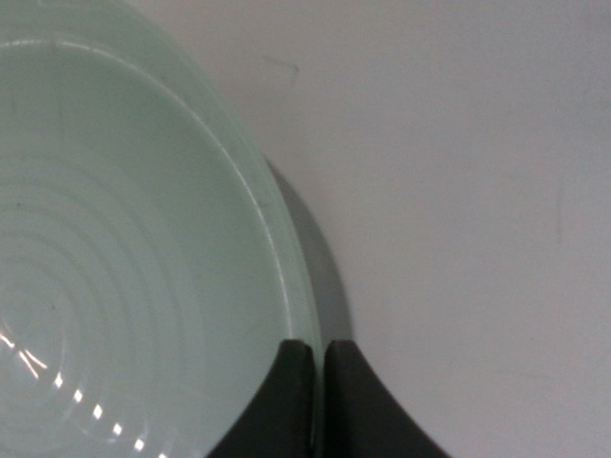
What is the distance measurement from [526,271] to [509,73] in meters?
0.06

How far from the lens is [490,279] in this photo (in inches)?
7.38

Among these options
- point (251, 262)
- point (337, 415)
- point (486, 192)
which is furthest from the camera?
point (486, 192)

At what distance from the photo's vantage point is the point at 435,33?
0.20 meters

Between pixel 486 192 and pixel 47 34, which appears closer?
pixel 47 34

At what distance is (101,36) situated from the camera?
20.7 cm

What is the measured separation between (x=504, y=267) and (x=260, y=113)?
0.327ft

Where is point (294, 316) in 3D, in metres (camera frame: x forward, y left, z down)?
(0.190, 0.004, 0.029)

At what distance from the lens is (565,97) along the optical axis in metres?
0.18

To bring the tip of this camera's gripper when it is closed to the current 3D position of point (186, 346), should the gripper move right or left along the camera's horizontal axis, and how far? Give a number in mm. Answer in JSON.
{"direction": "left", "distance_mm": 37}

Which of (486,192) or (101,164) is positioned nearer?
(101,164)

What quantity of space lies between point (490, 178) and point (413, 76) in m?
0.04

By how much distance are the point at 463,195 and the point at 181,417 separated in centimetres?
11.2

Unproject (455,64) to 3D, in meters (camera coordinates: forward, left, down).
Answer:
(0.193, -0.049, -0.055)

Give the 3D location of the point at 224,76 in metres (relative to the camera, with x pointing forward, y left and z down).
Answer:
(0.214, 0.030, -0.057)

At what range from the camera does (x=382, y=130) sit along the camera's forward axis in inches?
7.76

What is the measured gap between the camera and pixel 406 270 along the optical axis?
194mm

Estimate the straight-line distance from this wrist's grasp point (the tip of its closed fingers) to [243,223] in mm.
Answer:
61

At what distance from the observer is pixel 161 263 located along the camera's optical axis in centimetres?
16.7

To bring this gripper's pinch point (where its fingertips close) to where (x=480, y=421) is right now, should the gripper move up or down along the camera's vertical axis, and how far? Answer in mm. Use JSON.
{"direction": "down", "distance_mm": 30}

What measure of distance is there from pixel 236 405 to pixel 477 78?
128mm

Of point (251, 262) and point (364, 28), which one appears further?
point (364, 28)

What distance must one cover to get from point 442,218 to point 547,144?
0.130ft

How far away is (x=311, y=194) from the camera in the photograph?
0.670ft

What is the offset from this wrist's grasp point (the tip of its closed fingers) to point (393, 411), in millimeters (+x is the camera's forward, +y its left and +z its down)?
(-31, -11, -4)

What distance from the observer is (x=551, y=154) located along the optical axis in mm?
185

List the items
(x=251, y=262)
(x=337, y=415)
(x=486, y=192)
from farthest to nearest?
(x=486, y=192) > (x=251, y=262) > (x=337, y=415)
